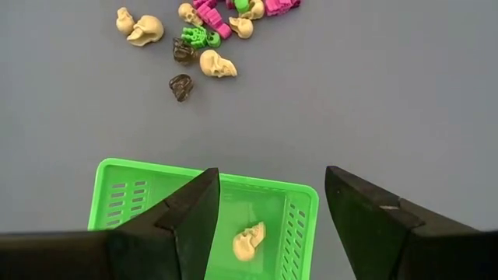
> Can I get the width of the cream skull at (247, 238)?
Around 1.9 centimetres across.
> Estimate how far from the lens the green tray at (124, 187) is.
Roughly 19.5 centimetres.
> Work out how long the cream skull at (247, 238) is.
Roughly 2.9 centimetres.
